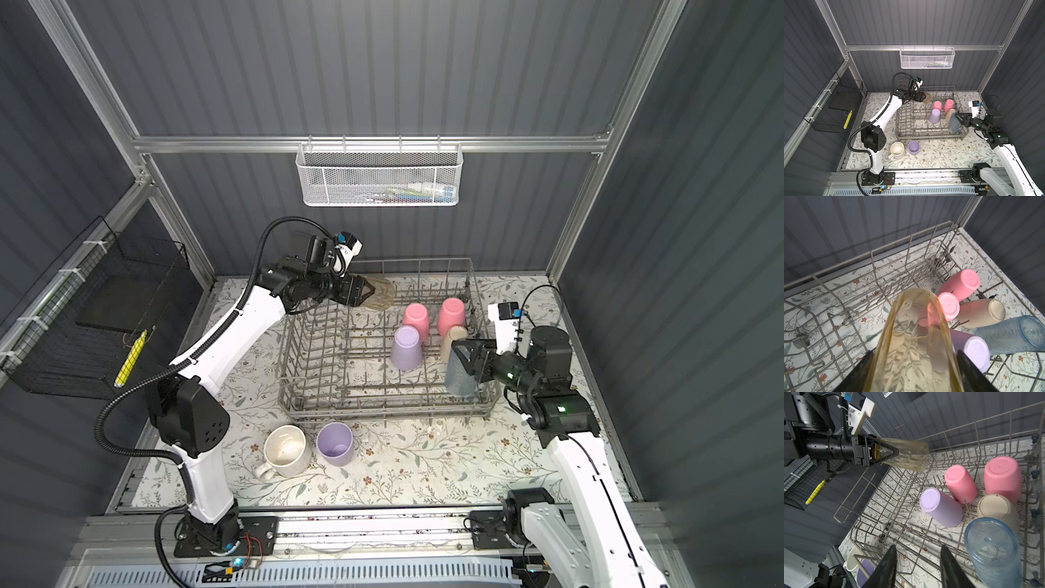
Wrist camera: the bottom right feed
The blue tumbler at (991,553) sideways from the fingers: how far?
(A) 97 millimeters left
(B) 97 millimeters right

B

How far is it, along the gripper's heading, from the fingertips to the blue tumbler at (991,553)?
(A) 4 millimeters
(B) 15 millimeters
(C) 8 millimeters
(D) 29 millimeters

D

